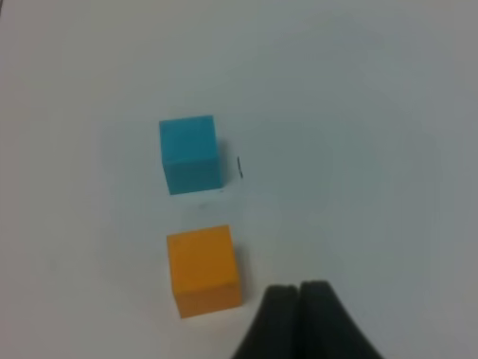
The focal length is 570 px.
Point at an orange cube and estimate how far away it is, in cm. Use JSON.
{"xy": [206, 285], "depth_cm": 34.5}
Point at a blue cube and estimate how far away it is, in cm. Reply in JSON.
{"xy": [189, 147], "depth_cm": 40.7}
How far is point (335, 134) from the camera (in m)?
0.467
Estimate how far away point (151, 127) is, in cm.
47.0
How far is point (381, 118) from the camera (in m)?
0.477
